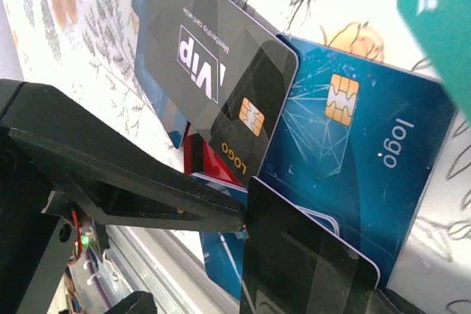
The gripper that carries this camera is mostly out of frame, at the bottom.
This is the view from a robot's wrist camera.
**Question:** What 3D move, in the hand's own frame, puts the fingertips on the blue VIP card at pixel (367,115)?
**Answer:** right 2.3 cm, up 5.0 cm, forward 0.9 cm

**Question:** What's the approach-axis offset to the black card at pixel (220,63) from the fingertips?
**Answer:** 5.3 cm

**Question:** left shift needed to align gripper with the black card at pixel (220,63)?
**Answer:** yes

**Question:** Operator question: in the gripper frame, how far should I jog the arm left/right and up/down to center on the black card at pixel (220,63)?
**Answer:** left 1.7 cm, up 5.6 cm

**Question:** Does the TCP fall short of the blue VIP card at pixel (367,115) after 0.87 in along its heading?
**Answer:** no

